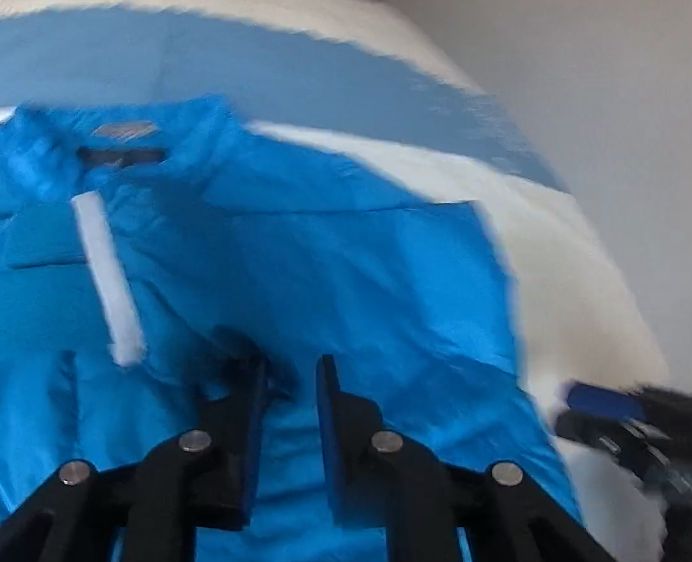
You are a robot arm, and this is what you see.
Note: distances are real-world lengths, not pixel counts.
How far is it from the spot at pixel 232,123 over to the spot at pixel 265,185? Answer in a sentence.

Measured point to point, the spot at pixel 232,123 and the spot at pixel 265,185 are 6.4 cm apart.

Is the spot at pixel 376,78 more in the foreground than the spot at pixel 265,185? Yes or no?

no

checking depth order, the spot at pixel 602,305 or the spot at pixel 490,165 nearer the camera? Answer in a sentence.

Between the spot at pixel 602,305 and the spot at pixel 490,165, the one more in the foreground is the spot at pixel 602,305.

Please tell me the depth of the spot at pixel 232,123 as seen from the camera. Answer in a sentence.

Seen from the camera, the spot at pixel 232,123 lies at a depth of 25.3 cm.

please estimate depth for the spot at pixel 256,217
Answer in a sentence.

In this image, the depth of the spot at pixel 256,217 is roughly 21.0 cm.

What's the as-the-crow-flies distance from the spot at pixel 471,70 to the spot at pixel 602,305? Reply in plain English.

Straight-line distance, the spot at pixel 471,70 to the spot at pixel 602,305: 124.3 cm.

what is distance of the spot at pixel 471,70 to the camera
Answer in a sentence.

From the lens, the spot at pixel 471,70 is about 128.1 cm away.

